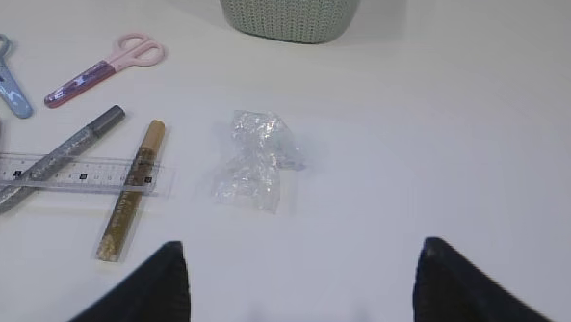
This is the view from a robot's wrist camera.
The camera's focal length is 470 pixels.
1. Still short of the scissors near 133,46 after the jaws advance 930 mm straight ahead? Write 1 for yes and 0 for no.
0
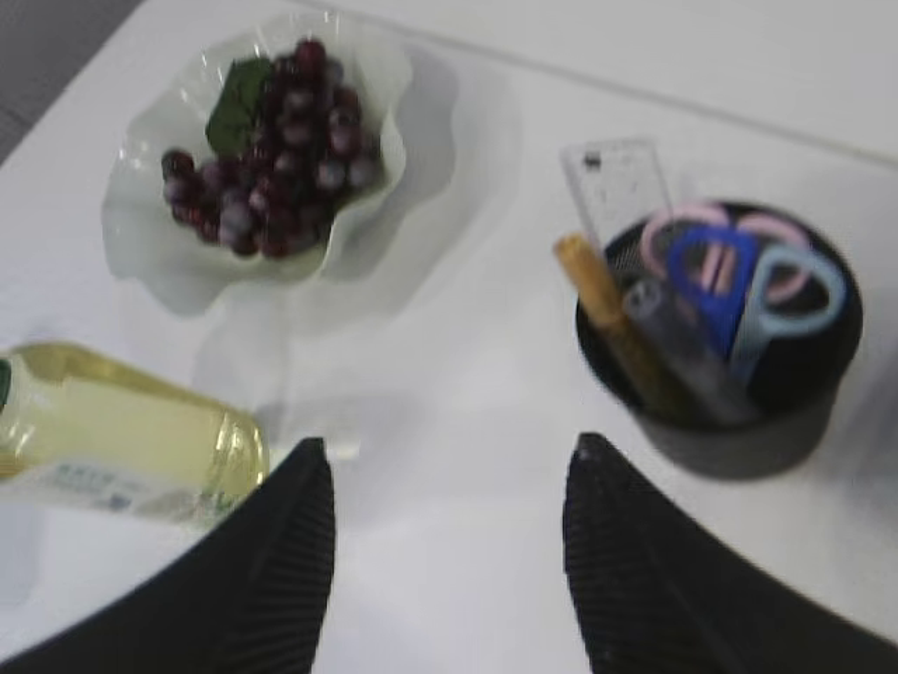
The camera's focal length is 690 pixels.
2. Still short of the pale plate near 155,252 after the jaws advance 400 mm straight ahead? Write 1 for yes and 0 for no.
0
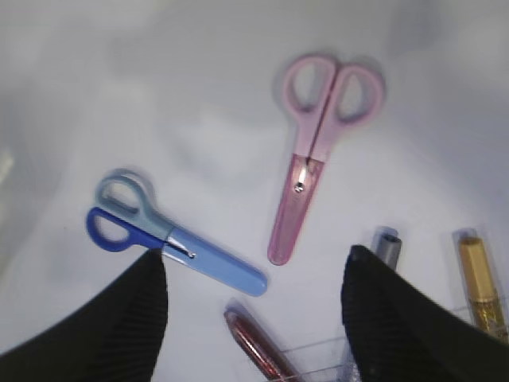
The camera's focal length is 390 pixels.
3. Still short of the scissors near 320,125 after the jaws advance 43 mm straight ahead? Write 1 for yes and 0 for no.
1
